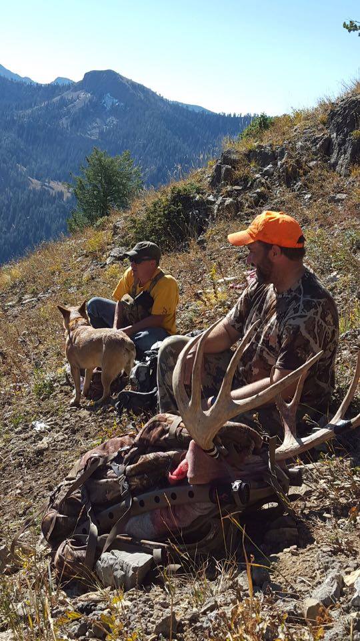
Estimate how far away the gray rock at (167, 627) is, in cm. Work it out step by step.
Endpoints: (172, 611), (172, 638)
Actual size: about 11.7 cm
Apparent size = 638 - 611 = 27 px
Focal length: about 560 px
Distance from the camera = focal length * actual size / apparent size = 560 * 11.7 / 27 = 242.7 cm
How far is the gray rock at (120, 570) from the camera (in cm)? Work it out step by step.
Endpoints: (95, 564), (152, 564)
Actual size: about 29.2 cm
Apparent size = 152 - 95 = 57 px
Distance from the camera = focal length * actual size / apparent size = 560 * 29.2 / 57 = 286.9 cm
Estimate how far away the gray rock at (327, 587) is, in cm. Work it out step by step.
Endpoints: (342, 575), (318, 602)
Actual size: about 14.4 cm
Apparent size = sqrt((342 - 318)^2 + (602 - 575)^2) = 36 px
Distance from the camera = focal length * actual size / apparent size = 560 * 14.4 / 36 = 224.0 cm
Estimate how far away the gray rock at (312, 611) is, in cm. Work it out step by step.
Endpoints: (313, 598), (313, 620)
Actual size: about 8.7 cm
Apparent size = 620 - 598 = 22 px
Distance from the camera = focal length * actual size / apparent size = 560 * 8.7 / 22 = 221.5 cm
